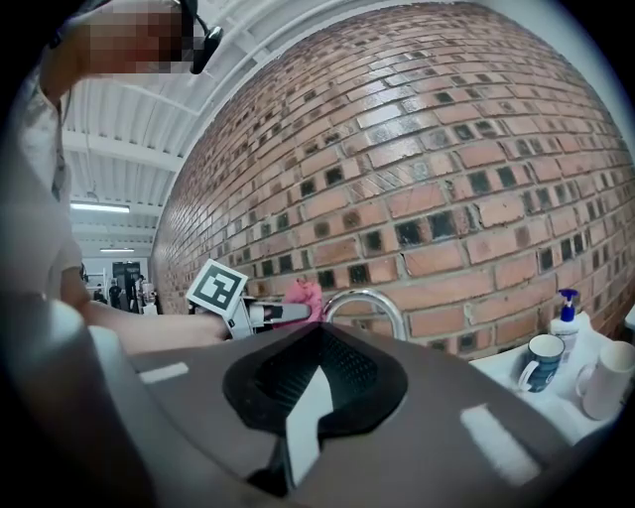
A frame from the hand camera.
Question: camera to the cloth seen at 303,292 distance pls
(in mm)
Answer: The depth is 253 mm.

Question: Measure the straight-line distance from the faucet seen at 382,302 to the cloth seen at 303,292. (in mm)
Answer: ~131 mm

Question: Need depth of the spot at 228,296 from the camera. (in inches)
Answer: Roughly 6.9 in from the viewpoint.

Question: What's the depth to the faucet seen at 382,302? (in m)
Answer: 0.214 m, roughly.

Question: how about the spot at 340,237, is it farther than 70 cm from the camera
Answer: no

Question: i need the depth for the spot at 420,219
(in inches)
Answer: The camera is 10.1 in from the spot at 420,219.

